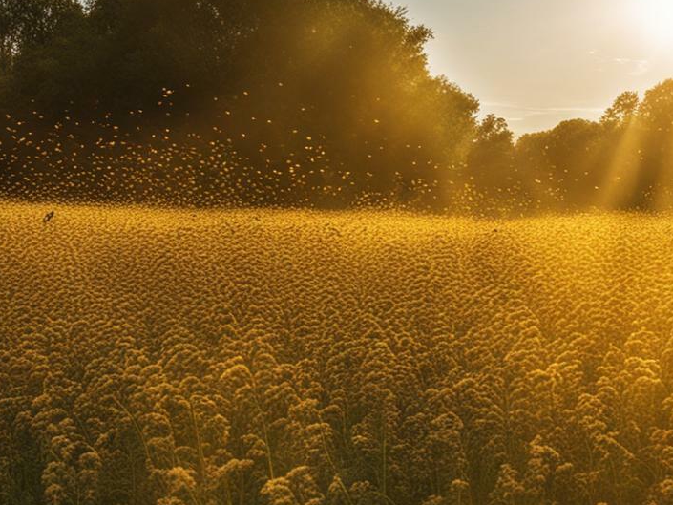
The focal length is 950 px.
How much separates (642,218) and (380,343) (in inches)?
776

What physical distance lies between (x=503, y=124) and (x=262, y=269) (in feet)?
194

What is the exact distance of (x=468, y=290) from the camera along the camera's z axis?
11534 millimetres

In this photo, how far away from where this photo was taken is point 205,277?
12.6m

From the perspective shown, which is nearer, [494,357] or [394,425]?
[394,425]

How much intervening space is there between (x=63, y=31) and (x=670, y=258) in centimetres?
3272

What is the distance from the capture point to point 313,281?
12331 mm

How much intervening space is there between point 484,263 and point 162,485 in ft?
29.4

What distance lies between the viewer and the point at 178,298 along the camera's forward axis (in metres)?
11.3

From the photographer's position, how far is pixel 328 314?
10.4 m

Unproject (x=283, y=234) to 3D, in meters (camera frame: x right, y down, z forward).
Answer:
(-1.00, -0.34, 18.00)

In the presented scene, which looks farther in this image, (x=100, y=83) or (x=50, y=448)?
(x=100, y=83)

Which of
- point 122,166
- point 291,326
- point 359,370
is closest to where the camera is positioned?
point 359,370

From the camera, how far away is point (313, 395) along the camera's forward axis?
25.6 ft

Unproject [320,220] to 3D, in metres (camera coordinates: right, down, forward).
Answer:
(-0.39, -0.76, 22.34)

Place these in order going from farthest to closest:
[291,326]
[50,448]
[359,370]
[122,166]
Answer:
[122,166] → [291,326] → [359,370] → [50,448]

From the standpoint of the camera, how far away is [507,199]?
3537 centimetres

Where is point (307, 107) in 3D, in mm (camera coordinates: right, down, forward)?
(-1118, -5524, 36428)

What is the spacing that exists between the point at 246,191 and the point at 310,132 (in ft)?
15.7

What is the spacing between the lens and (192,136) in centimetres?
3553

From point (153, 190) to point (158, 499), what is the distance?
26.8 meters

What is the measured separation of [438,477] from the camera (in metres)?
6.53

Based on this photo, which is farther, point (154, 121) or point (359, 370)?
point (154, 121)
